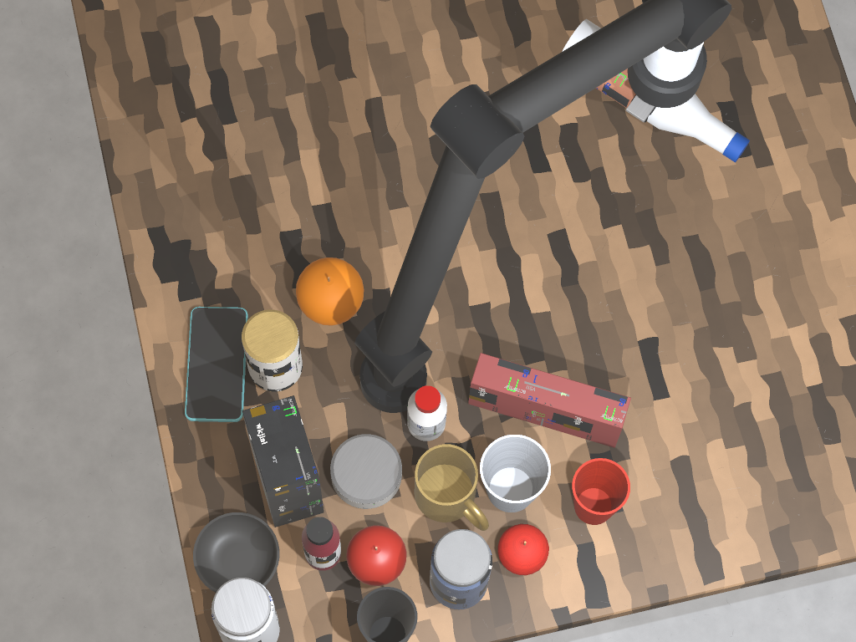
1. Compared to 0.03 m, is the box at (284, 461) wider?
yes
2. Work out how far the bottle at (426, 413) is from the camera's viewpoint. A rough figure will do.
2.4 m
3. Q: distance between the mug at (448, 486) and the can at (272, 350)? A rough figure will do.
0.3 m
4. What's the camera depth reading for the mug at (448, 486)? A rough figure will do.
2.4 m
